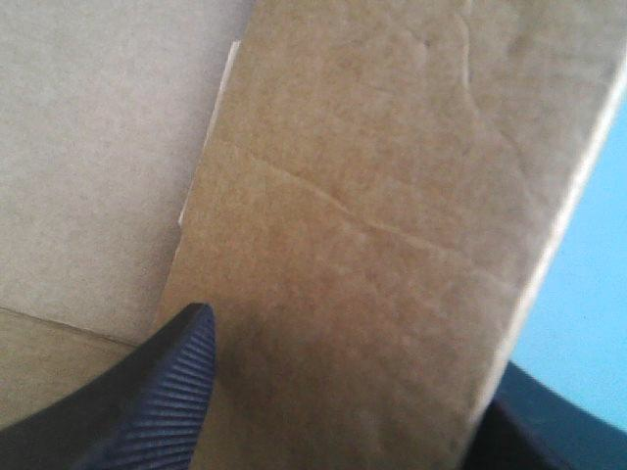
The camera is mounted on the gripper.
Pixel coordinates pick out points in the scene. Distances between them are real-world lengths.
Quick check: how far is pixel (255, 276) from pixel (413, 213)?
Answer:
0.049 metres
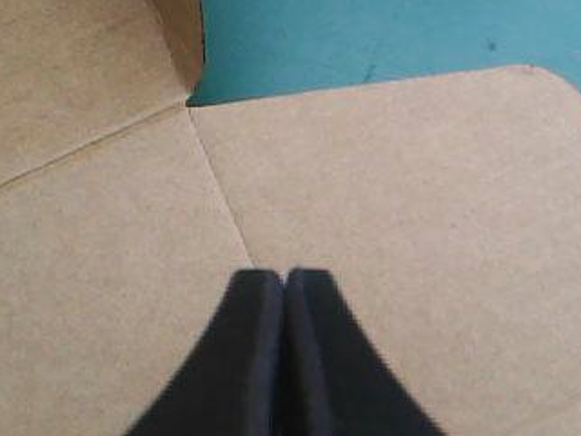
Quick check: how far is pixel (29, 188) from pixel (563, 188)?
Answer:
0.151 metres
